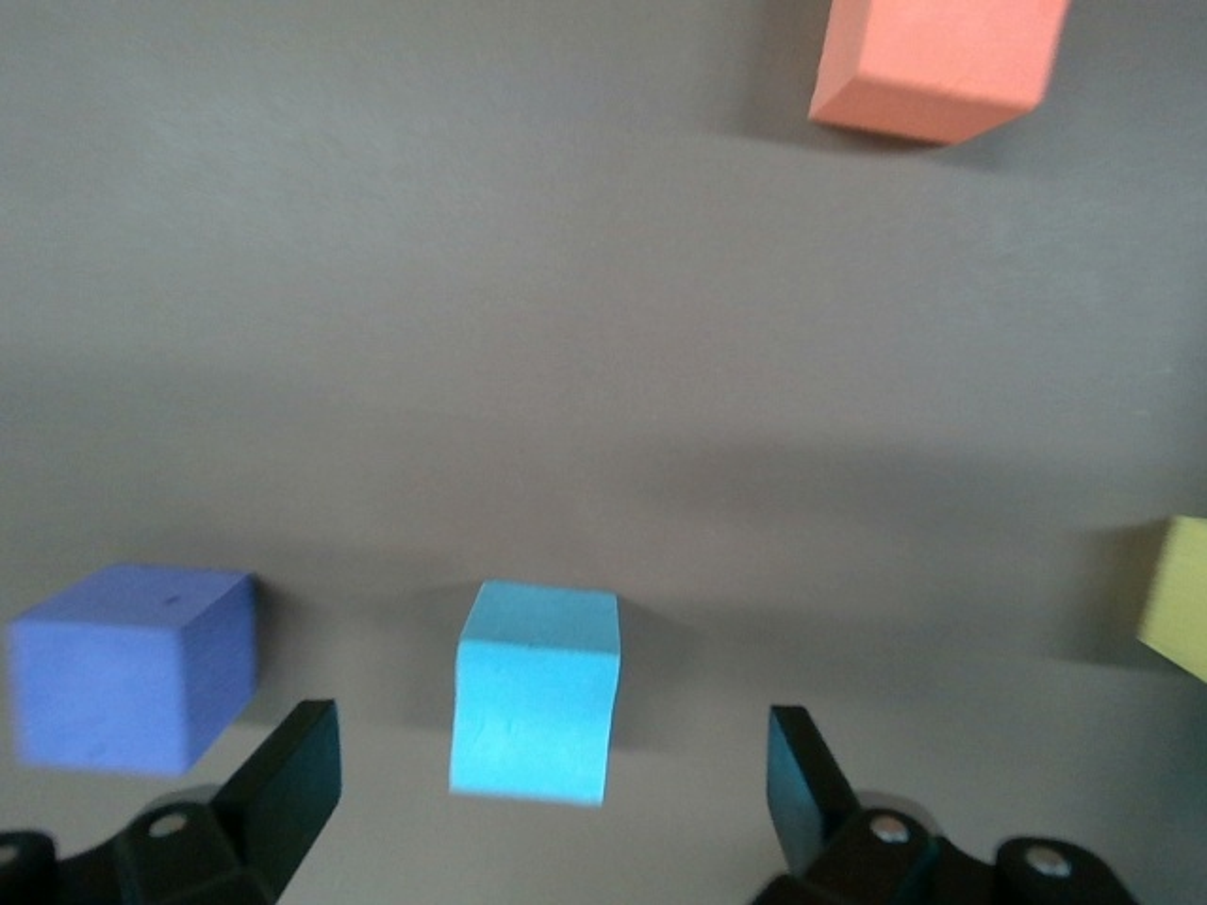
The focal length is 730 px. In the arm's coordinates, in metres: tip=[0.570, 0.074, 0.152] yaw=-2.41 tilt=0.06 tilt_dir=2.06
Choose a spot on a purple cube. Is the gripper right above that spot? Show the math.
Purple cube: at (132, 662)
Spot straight below the gripper: (585, 529)
Gap right in the picture: about -0.165 m
Gap up in the picture: about -0.033 m
Picture right, in the arm's axes = (cos(yaw), sin(yaw)) = (cos(-2.41), sin(-2.41)) = (-0.744, -0.668)
Picture up, in the arm's axes = (-sin(yaw), cos(yaw)) = (0.668, -0.744)
Move = gap right * picture right + gap up * picture up = -0.165 * (-0.744, -0.668) + (-0.033) * (0.668, -0.744) = (0.101, 0.135) m
Target = tip + move = (0.570, 0.074) + (0.101, 0.135) = (0.671, 0.209) m
Length of the move = sqrt(0.101^2 + 0.135^2) = 0.169 m
Lined up (within 0.02 m)? 0.169 >= 0.02, so no
